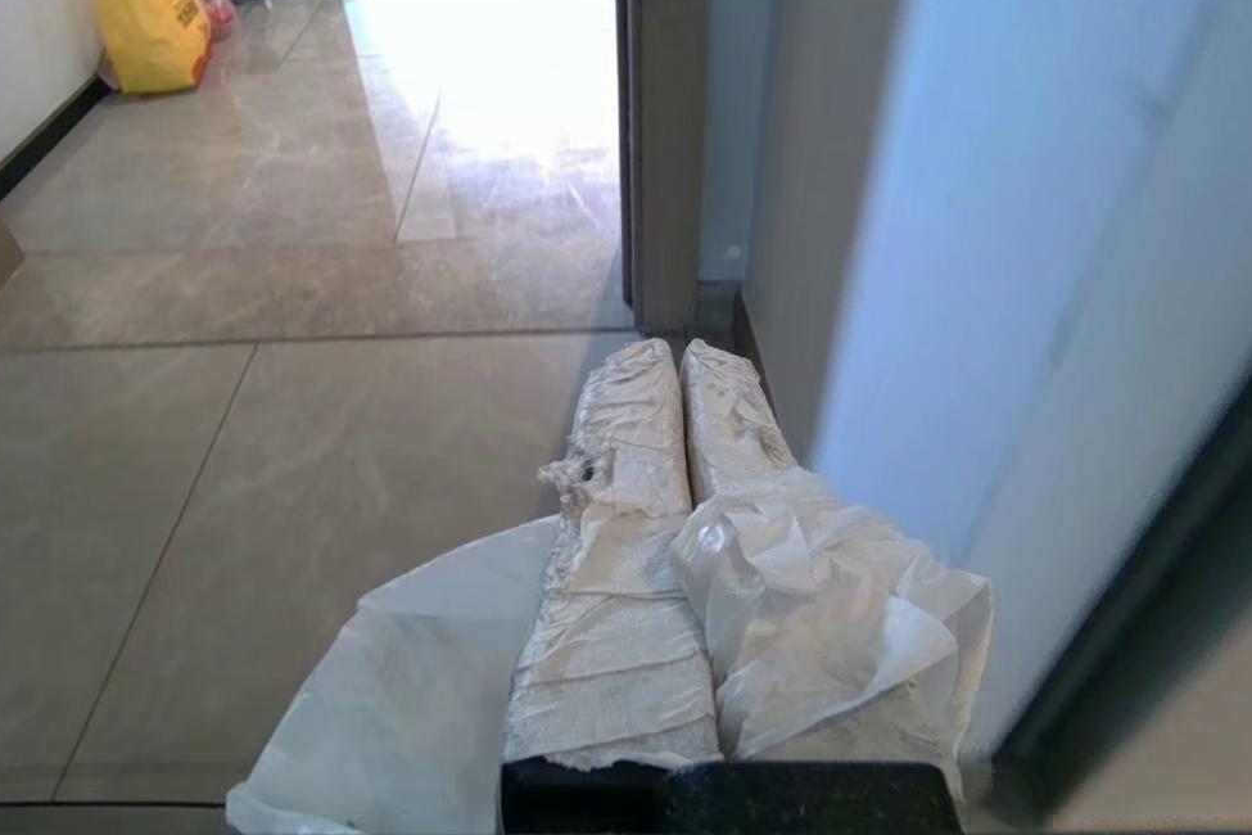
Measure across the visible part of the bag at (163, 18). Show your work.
Real size: about 22.6 cm
Edges: (102, 35), (202, 8)
Size in the image = sqrt((202 - 102)^2 + (35 - 8)^2) = 104 px
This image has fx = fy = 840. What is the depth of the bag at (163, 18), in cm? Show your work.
Distance from the camera = focal length * real size / size in the image = 840 * 22.6 / 104 = 182.5 cm
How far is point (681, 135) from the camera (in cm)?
98.6
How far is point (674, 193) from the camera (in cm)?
104.1
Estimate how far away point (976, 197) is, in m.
0.44
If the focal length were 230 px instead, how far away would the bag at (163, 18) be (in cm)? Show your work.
Distance from the camera = focal length * real size / size in the image = 230 * 22.6 / 104 = 50.0 cm
